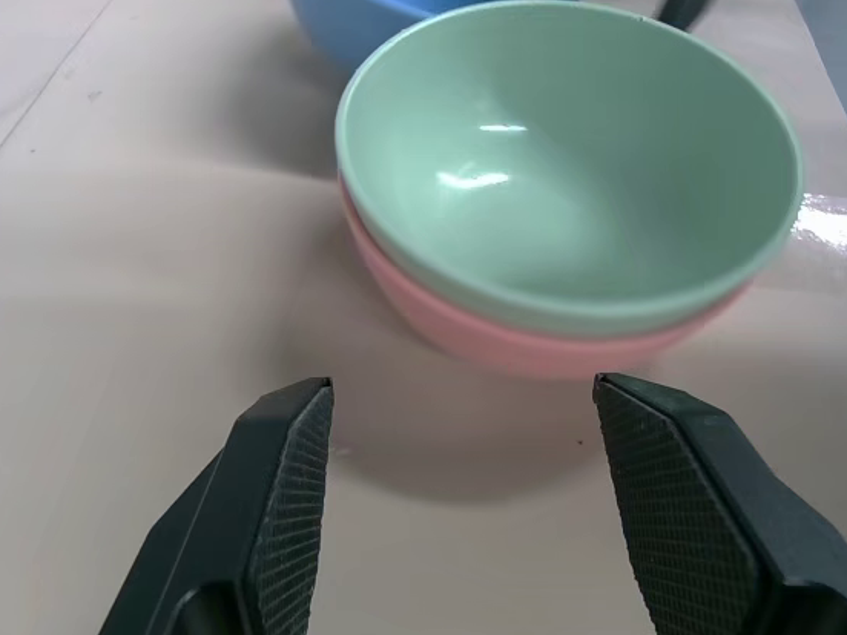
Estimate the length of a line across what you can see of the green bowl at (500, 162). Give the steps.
Real size ~ 12.6 cm
Opposite edges: (337, 151), (799, 184)
Size in pixels = sqrt((799 - 337)**2 + (184 - 151)**2) = 463 px
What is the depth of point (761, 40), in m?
0.329
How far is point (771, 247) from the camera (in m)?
0.156
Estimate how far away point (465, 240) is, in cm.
23.0
